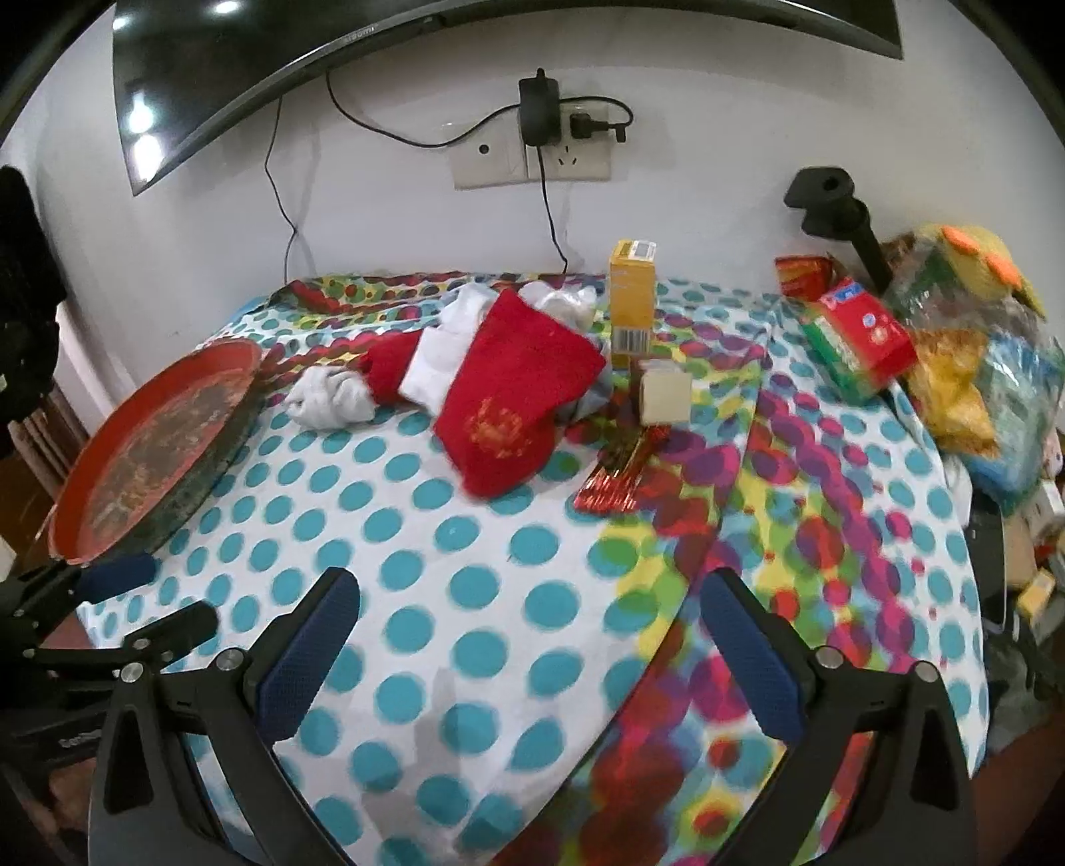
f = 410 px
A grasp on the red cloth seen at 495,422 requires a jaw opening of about six centimetres.
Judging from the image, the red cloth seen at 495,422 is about ten centimetres long.
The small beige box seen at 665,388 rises five centimetres from the tabletop.
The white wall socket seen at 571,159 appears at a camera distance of thirty-four centimetres.
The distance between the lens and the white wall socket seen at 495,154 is thirty-five centimetres.
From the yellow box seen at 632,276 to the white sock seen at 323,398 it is twenty-two centimetres.
